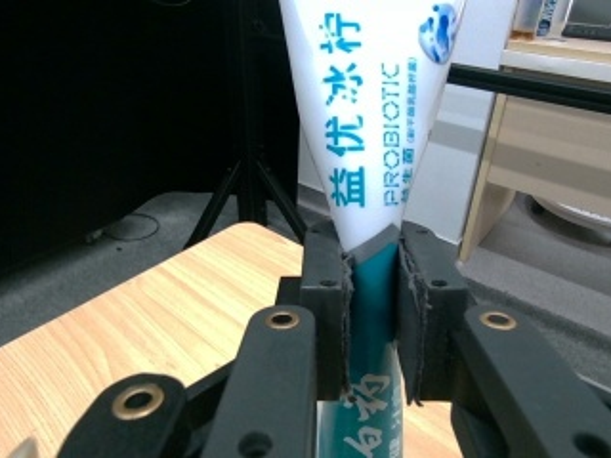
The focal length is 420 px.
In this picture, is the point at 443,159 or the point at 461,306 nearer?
the point at 461,306

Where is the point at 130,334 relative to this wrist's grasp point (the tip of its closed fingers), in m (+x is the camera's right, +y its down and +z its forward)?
(-0.176, 0.092, 0.282)

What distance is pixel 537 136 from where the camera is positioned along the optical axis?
3.647ft

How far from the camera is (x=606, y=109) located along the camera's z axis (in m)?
0.739

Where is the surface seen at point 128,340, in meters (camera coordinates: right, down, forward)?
(-0.160, 0.102, 0.387)

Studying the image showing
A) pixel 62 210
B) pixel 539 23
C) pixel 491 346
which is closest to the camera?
pixel 491 346

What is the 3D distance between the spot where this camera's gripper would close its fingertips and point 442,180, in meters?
1.311

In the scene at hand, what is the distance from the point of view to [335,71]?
0.079m

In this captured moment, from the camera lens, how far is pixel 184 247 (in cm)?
152.1

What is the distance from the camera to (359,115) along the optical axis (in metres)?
0.081

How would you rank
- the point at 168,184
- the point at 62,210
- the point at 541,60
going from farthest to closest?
1. the point at 168,184
2. the point at 62,210
3. the point at 541,60

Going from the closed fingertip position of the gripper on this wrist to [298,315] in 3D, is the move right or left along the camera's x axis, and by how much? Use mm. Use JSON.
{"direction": "left", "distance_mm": 17}

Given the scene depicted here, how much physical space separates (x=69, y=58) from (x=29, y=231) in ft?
1.761

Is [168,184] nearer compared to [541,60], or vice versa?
[541,60]

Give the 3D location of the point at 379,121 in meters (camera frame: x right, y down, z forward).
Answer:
(0.015, -0.021, 0.081)

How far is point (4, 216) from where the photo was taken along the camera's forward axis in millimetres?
1256

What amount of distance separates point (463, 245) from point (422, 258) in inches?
55.50

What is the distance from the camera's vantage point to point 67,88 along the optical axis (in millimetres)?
1233

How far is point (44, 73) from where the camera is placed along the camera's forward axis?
1.178 m

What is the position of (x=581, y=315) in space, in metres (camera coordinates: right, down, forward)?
(0.838, 0.264, 1.200)

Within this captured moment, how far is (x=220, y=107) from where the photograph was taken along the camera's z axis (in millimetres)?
1637

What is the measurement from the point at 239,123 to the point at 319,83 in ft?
4.344

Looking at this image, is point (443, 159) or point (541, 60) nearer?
point (541, 60)

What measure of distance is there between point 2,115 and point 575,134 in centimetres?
152.2

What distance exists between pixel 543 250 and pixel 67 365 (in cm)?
154.9

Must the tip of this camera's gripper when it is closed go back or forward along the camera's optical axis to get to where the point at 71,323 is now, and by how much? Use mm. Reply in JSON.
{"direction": "forward", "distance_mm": 295}

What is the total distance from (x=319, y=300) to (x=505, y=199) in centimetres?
169.9
